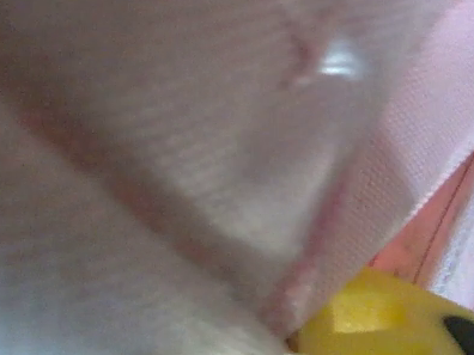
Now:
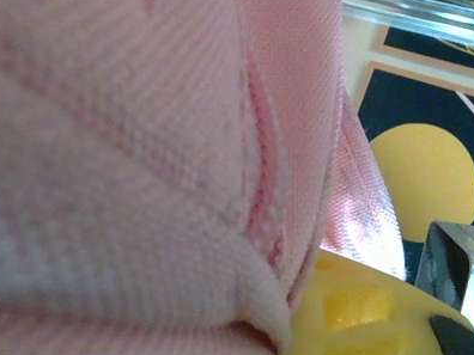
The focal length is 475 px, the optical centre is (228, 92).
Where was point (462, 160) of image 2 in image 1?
out of view
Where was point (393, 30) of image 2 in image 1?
out of view
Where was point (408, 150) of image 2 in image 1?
out of view
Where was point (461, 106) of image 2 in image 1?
out of view
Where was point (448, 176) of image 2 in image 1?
out of view
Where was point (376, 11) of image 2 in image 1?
out of view
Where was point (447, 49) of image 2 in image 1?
out of view
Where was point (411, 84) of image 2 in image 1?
out of view
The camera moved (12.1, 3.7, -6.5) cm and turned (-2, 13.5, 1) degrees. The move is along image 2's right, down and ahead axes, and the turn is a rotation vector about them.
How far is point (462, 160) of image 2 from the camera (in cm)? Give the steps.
Same point in image 1: out of view, so can't triangulate
Estimated depth ~ 69.9 cm
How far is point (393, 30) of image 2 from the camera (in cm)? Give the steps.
Same point in image 1: out of view, so can't triangulate
Estimated depth ~ 78.5 cm
